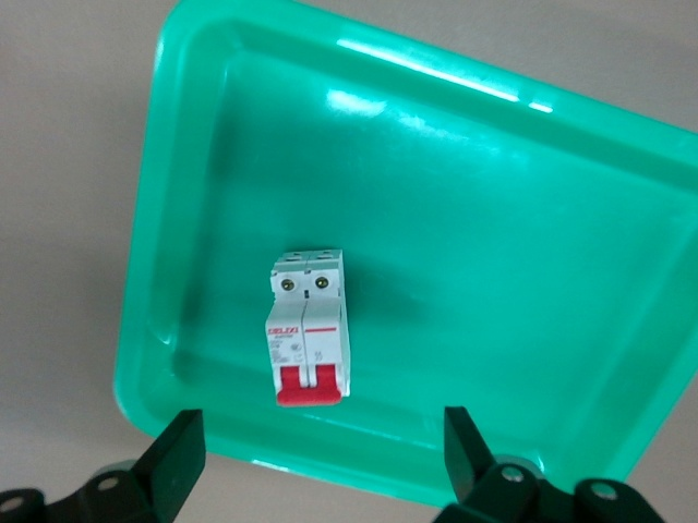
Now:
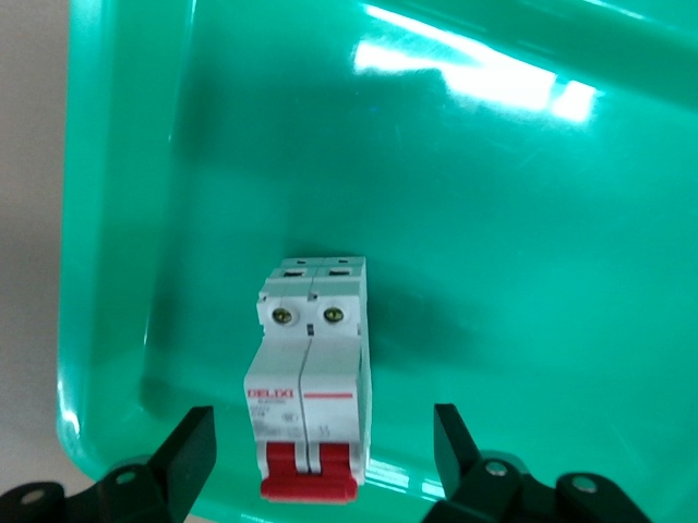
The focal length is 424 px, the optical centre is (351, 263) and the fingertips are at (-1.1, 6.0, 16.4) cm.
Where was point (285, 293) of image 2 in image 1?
[289, 270]
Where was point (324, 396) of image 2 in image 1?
[318, 330]
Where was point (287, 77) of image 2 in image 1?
[283, 124]
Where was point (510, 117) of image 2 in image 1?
[435, 151]
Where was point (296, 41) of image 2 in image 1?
[289, 100]
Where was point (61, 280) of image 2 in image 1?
[130, 267]
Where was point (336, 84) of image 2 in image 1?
[316, 129]
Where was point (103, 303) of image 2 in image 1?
[156, 287]
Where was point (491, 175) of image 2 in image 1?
[425, 190]
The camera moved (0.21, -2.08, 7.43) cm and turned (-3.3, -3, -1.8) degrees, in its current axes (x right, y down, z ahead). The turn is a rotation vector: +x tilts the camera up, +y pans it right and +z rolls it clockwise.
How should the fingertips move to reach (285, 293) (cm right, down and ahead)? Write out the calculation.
In image 1: (289, 270)
Lens distortion: small
Without the rotation = (289, 270) rotated by (3.3, 3, 1.8) degrees = (312, 244)
Disparity in y = 244 − 293 = -49 px
Pixels from centre = 244 − 263 = -19 px
Depth = (focal length × move down − pixels from centre × move ahead) / disparity = (424 × (-2.08) − (-19) × 7.43) / (-49) = (-881.92 − (-141.17)) / (-49) = -740.75 / (-49) = 15.1 cm
Right of the camera = (x − centre x) × depth / focal length = (285 − 351) × 15.1 / 424 = -2.4 cm
Down from the camera = (y − centre y) × depth / focal length = (293 − 263) × 15.1 / 424 = 1.1 cm
From the fingertips = (right, down, depth) − fingertips = (-2.4, 1.1, 15.1) − (-1.1, 6.0, 16.4) = (-1.3, -4.9, -1.3) cm
Between the fingers? no
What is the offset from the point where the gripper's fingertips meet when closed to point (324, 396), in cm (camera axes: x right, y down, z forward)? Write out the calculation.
In image 1: (318, 330)
Lens distortion: small
Without the rotation = (318, 330) rotated by (3.3, 3, 1.8) degrees = (339, 304)
Disparity in y = 304 − 396 = -92 px
Pixels from centre = 304 − 263 = 41 px
Depth = (focal length × move down − pixels from centre × move ahead) / disparity = (424 × (-2.08) − 41 × 7.43) / (-92) = (-881.92 − 304.63) / (-92) = -1186.55 / (-92) = 12.9 cm
Right of the camera = (x − centre x) × depth / focal length = (324 − 351) × 12.9 / 424 = -0.8 cm
Down from the camera = (y − centre y) × depth / focal length = (396 − 263) × 12.9 / 424 = 4.0 cm
From the fingertips = (right, down, depth) − fingertips = (-0.8, 4.0, 12.9) − (-1.1, 6.0, 16.4) = (0.3, -2.0, -3.5) cm
Between the fingers? no
